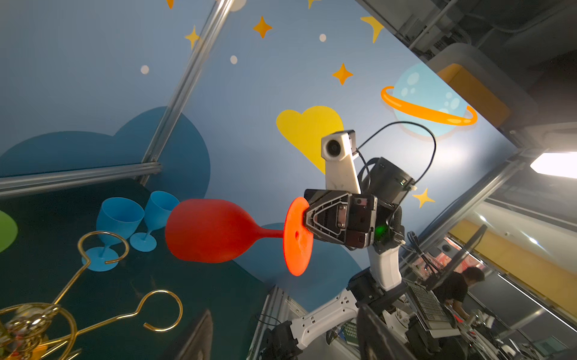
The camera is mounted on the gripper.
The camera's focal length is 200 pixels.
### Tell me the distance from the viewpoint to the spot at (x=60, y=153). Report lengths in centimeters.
Roughly 54.0 centimeters from the viewpoint.

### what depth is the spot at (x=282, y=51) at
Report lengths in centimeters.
The depth is 68.4 centimeters.

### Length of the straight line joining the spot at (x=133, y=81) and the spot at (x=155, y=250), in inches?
About 18.8 inches apart.

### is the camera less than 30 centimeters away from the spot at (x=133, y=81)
No

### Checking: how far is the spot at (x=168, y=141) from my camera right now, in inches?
I'd say 32.6 inches.

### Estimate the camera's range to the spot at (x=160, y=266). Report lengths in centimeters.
It's about 62.2 centimeters away.

